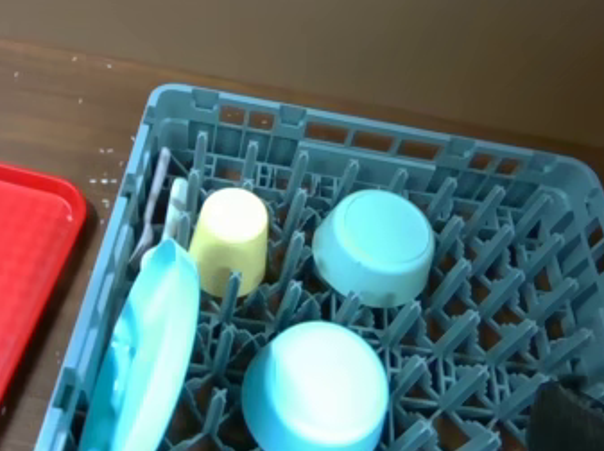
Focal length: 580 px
**Could you estimate how far the light blue bowl located at 316,396 is from the fingertips of the gripper? Roughly is fine.**
Approximately 0.35 m

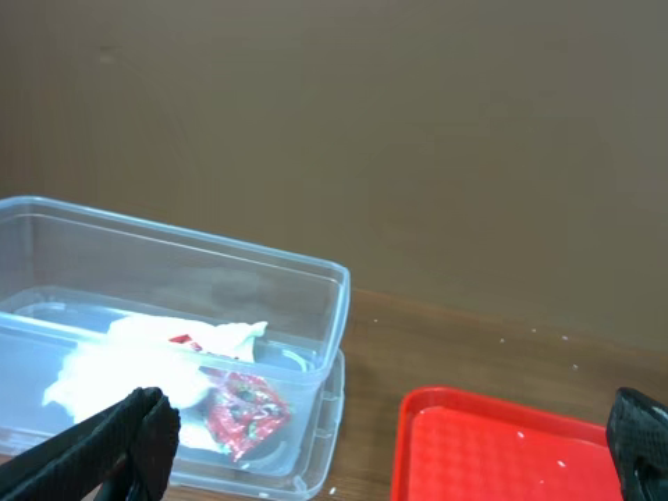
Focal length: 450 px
**Could you estimate how far the red serving tray located at 486,450 is from the fingertips of the gripper? Roughly is fine.**
Approximately 0.34 m

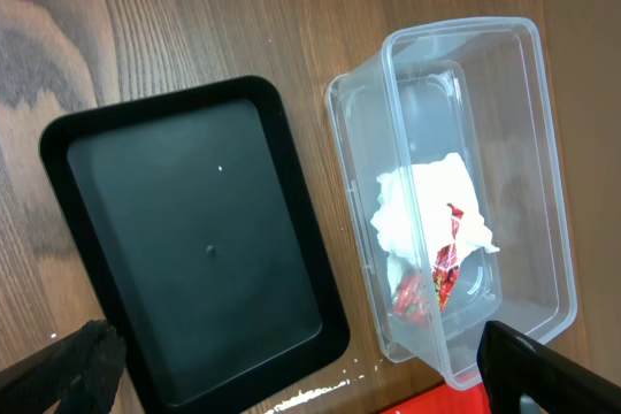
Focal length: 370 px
**Could you estimate how far the black tray located at 174,166 is from the fingertips of the gripper? Roughly is fine.**
Approximately 0.26 m

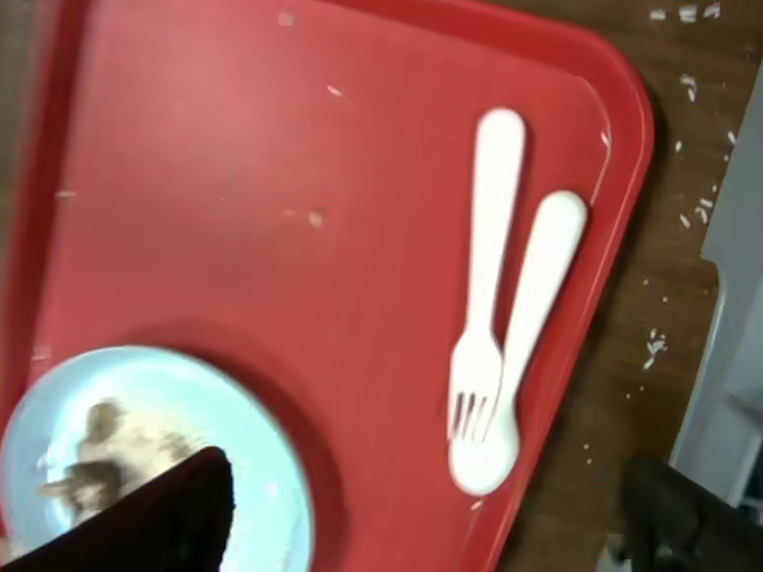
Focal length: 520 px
**Could you estimate how far the light blue plate located at 140,374 is from the fingertips of the gripper? Roughly is fine.**
Approximately 0.25 m

